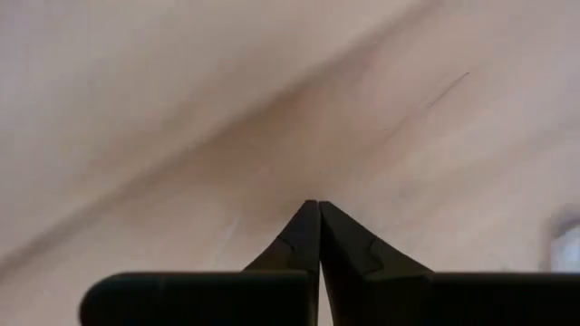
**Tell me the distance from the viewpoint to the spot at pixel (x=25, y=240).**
3.8 inches.

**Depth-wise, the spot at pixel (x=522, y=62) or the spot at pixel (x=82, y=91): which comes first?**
The spot at pixel (x=82, y=91) is in front.

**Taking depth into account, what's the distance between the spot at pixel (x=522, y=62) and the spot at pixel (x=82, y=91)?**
Around 6.2 inches, point to point.

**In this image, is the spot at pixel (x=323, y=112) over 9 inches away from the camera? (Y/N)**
N

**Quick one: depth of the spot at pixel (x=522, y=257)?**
About 5.4 inches from the camera.

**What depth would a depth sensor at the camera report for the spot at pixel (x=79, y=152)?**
It's about 3.7 inches away.

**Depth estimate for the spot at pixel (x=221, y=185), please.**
The spot at pixel (x=221, y=185) sits about 4.0 inches away.

